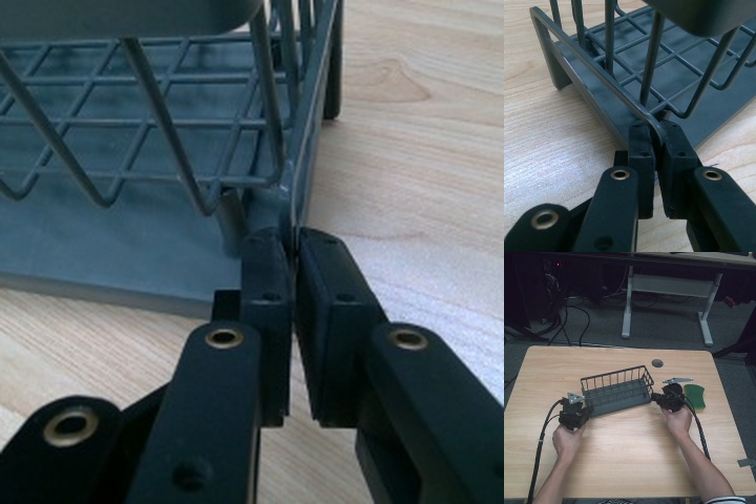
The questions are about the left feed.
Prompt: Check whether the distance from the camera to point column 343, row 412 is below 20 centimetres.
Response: Yes

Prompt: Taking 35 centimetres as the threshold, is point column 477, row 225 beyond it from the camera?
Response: No

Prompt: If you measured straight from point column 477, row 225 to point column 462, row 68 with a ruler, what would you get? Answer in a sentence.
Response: The distance from point column 477, row 225 to point column 462, row 68 is 7.5 centimetres.

